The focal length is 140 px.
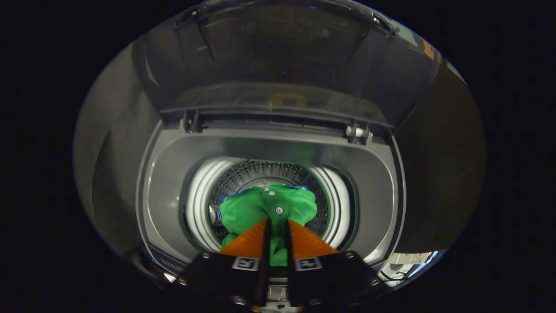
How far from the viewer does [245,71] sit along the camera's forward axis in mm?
112

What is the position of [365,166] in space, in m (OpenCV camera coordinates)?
(0.126, 0.007, 0.186)

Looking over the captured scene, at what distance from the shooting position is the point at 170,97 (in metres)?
0.122

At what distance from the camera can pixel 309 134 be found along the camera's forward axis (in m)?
0.171

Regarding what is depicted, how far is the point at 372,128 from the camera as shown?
0.166 metres

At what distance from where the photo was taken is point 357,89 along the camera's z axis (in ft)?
0.389

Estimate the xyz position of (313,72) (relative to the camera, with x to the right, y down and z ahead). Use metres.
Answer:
(0.032, -0.101, 0.111)

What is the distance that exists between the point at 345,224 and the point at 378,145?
0.525 ft

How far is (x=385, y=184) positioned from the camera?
0.161m

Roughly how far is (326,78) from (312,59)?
2.8cm

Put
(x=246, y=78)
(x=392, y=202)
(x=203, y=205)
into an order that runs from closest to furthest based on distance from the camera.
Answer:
1. (x=246, y=78)
2. (x=392, y=202)
3. (x=203, y=205)

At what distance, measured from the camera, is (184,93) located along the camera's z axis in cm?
12.3

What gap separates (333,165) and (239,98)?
0.592ft

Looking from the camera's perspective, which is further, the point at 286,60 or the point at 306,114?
the point at 306,114

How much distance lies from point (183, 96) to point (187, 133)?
0.059 m

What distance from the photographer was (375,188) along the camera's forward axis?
0.178 meters

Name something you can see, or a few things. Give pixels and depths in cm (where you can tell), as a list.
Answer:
- lid (278,48)
- green garment (265,211)
- washing machine (278,148): 18.2 cm
- bright white collar (197,200): 20.4 cm

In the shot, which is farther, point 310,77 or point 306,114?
point 306,114
